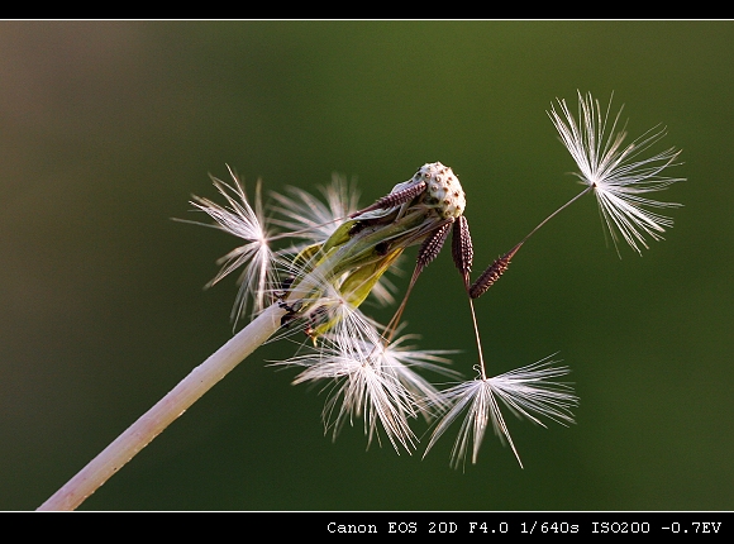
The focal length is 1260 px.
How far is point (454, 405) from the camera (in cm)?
7.9
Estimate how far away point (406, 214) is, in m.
0.070
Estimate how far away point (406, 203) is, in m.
0.069
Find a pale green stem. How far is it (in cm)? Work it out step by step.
Location: (165, 413)
Edge pixels: (38, 509), (281, 309)
Size in pixels = sqrt((281 - 38)**2 + (509 - 309)**2) = 315 px
Actual size ~ 1.6 cm
Depth = focal length * actual size / size in pixels = 1260 * 1.6 / 315 = 6.4 cm
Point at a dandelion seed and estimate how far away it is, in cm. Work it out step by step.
Location: (373, 383)
Edge pixels: (277, 362), (443, 404)
Size in pixels = sqrt((443 - 277)**2 + (404 - 362)**2) = 171 px
Actual size ~ 1.1 cm
Depth = focal length * actual size / size in pixels = 1260 * 1.1 / 171 = 8.1 cm
